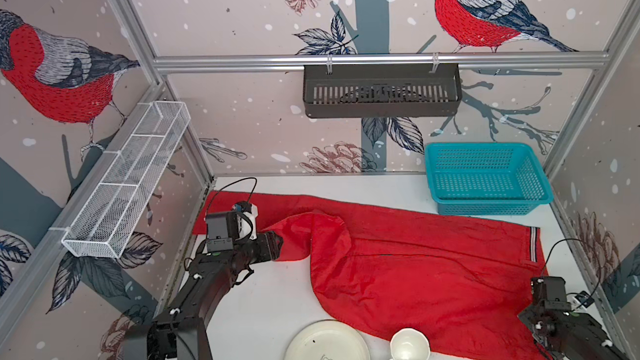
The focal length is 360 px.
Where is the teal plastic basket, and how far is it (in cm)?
(499, 177), 124.0 cm
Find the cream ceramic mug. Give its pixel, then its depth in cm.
(410, 348), 81.7 cm
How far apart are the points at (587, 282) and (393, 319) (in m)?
0.565
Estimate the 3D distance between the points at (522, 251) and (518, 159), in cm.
33.9
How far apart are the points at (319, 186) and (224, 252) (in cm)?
63.6
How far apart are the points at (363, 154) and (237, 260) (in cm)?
68.6
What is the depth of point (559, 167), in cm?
122.3
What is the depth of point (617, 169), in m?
0.925
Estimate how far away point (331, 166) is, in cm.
127.9
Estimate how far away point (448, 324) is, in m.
0.891
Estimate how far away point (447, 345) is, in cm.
85.7
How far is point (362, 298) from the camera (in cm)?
93.5
